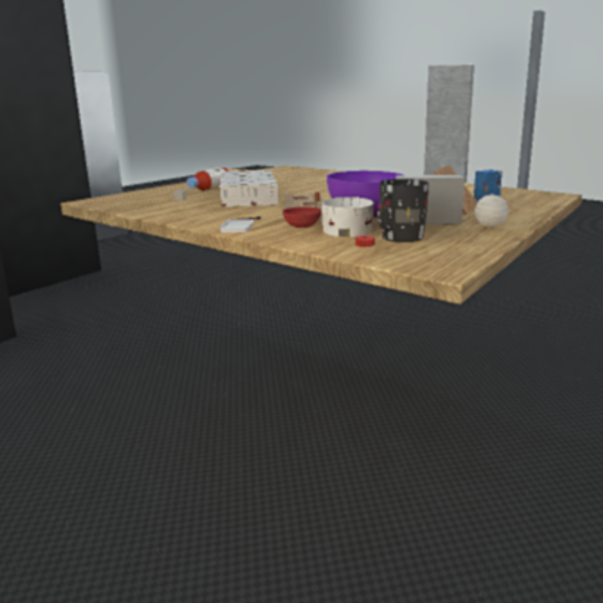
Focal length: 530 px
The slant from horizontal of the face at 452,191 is 90 deg.
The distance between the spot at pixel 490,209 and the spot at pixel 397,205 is 23 cm.
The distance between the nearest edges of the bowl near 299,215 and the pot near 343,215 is 1 cm.
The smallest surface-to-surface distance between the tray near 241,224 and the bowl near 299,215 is 7 cm.
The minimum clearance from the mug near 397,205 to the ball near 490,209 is 14 cm.
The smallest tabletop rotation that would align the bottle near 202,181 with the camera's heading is 38 deg.
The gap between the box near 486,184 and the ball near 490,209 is 20 cm.
